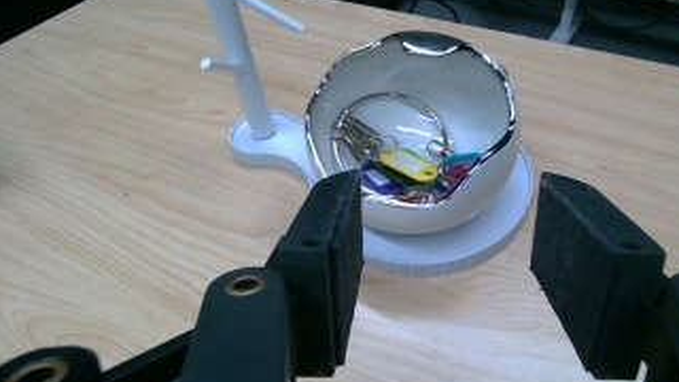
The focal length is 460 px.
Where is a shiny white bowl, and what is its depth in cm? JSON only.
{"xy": [416, 83], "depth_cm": 34.1}
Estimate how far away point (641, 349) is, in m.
0.08
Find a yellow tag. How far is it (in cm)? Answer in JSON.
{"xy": [399, 160], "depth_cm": 33.0}
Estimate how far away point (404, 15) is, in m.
0.55
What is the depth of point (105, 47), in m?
0.53
